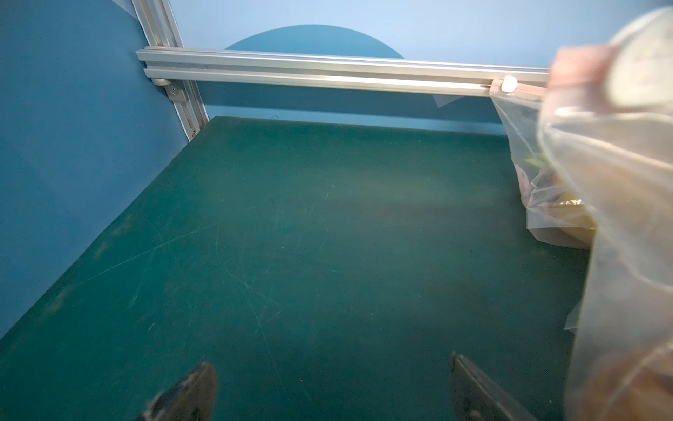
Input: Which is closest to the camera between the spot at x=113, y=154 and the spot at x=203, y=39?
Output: the spot at x=113, y=154
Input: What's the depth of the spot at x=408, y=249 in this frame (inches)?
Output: about 8.2in
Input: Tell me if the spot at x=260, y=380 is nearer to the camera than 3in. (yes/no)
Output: no
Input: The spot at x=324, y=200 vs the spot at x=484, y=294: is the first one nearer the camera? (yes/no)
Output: no
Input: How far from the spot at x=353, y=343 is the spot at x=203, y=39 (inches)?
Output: about 16.4in
